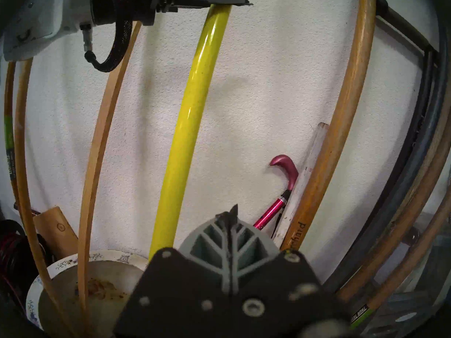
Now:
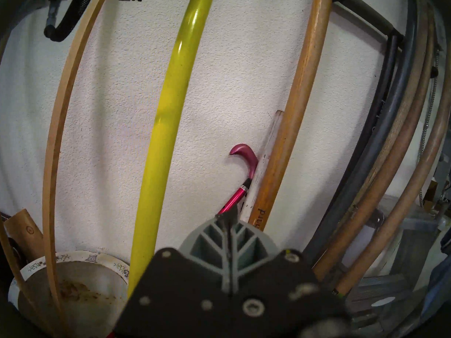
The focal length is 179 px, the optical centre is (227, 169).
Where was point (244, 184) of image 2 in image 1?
[282, 196]
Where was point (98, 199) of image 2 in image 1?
[137, 201]
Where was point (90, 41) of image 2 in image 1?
[135, 48]
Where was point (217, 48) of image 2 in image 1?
[262, 59]
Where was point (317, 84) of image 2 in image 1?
[360, 97]
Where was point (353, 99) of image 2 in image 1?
[394, 112]
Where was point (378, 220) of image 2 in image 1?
[413, 237]
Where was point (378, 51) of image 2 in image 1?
[417, 66]
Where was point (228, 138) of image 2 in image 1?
[268, 148]
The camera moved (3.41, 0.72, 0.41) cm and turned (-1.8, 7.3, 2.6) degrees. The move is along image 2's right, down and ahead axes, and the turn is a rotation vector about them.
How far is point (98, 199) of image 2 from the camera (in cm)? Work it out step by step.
Same point in image 1: (137, 201)
Lens distortion: too large to triangulate
Estimated depth ~ 39.6 cm
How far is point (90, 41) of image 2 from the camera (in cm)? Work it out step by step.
Same point in image 1: (135, 48)
Lens distortion: too large to triangulate
Estimated depth ~ 28.6 cm
